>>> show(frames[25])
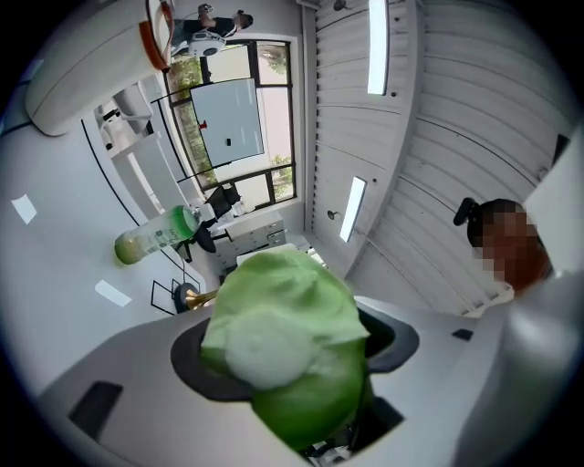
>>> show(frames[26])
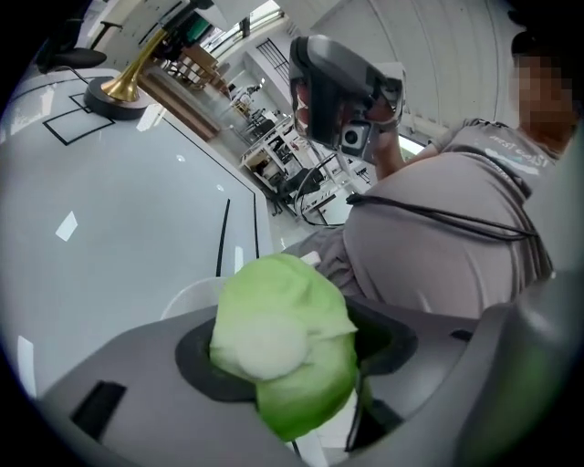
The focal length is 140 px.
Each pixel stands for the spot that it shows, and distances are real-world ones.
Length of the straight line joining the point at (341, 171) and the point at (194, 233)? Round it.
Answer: About 3.9m
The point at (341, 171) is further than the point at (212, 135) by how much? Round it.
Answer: About 1.5m
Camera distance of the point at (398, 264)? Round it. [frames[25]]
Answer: About 1.9m
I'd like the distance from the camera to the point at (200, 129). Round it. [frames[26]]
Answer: About 1.7m
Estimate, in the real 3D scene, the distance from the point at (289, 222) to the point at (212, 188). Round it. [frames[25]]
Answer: About 2.2m
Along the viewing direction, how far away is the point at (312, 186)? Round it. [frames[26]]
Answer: About 2.5m
